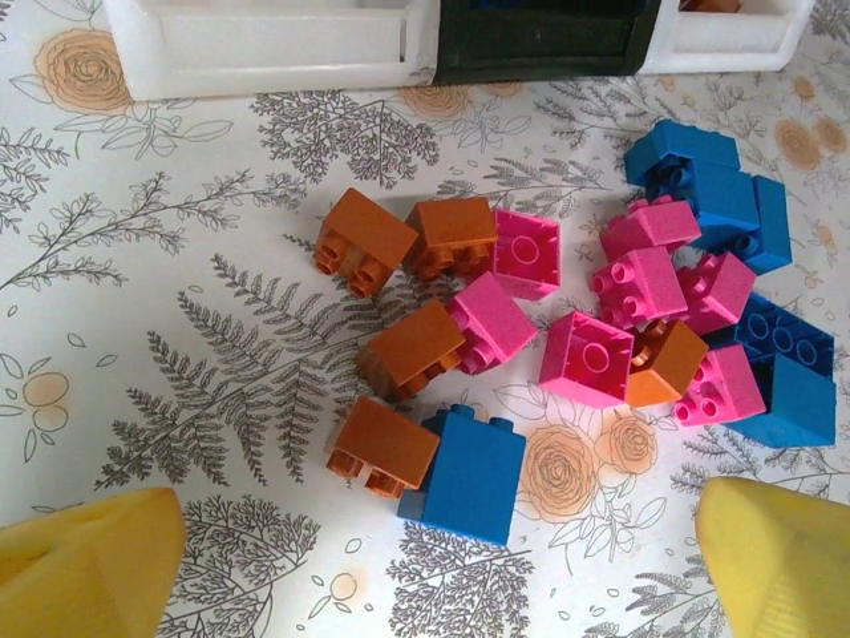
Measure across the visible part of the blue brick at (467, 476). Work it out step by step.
Actual size ≈ 3.8 cm
Edge pixels: (450, 532), (484, 423)
Size in the image = √((484 − 450)² + (532 − 423)²) = 114 px
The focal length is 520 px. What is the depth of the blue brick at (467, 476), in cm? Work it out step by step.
Depth = focal length × actual size ÷ size in the image = 520 × 3.8 ÷ 114 = 17.3 cm
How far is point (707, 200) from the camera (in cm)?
25.4
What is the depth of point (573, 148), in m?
0.278
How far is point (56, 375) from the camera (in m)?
0.173
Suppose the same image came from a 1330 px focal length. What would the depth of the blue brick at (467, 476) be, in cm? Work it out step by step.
Depth = focal length × actual size ÷ size in the image = 1330 × 3.8 ÷ 114 = 44.3 cm
